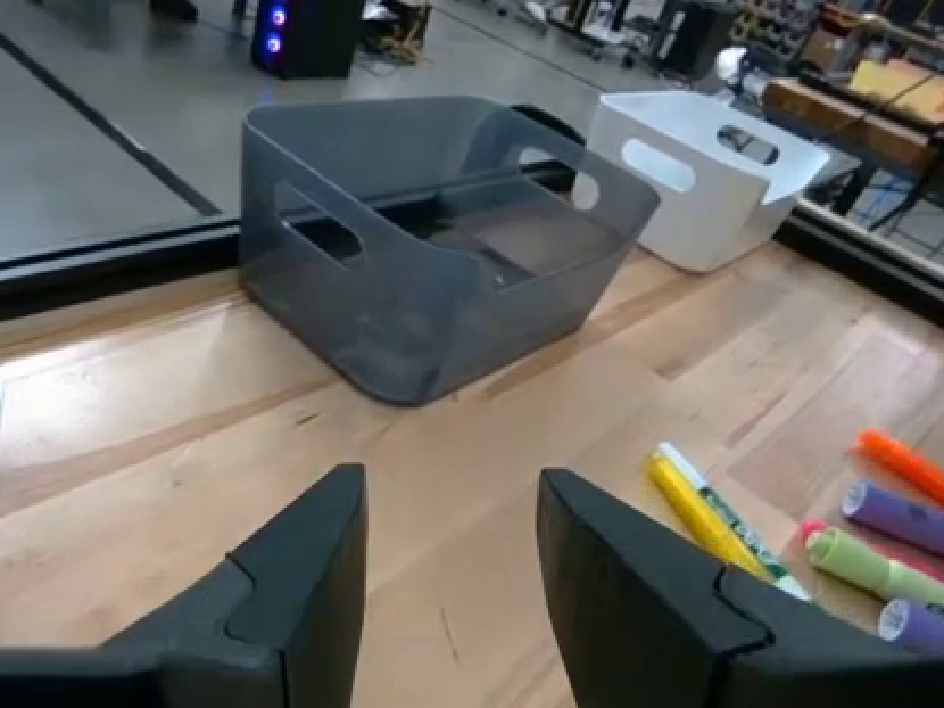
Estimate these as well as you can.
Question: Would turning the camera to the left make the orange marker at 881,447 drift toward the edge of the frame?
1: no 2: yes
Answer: 2: yes

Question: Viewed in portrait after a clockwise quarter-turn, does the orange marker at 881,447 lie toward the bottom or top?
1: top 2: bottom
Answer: 2: bottom

